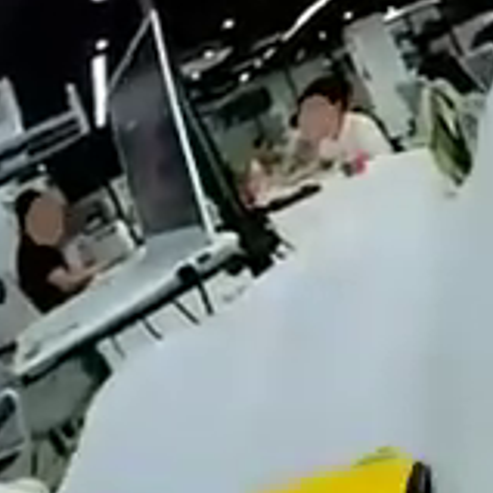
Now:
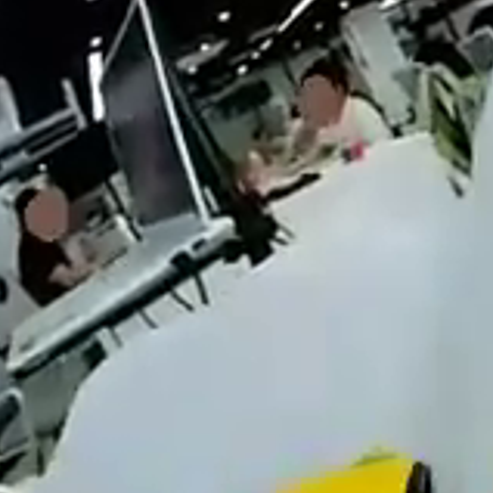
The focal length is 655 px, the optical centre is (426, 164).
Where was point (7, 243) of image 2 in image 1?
[6, 245]
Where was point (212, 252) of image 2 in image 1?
[216, 265]
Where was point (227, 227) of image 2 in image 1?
[232, 242]
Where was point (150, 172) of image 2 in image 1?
[152, 176]
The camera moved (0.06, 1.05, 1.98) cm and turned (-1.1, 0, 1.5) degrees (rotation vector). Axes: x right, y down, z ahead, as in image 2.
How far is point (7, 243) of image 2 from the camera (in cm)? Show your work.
In image 1: (6, 245)
Lens distortion: too large to triangulate
Estimated depth: about 384.0 cm
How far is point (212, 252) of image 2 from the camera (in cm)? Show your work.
In image 1: (216, 265)
Lens distortion: too large to triangulate
Estimated depth: about 59.9 cm
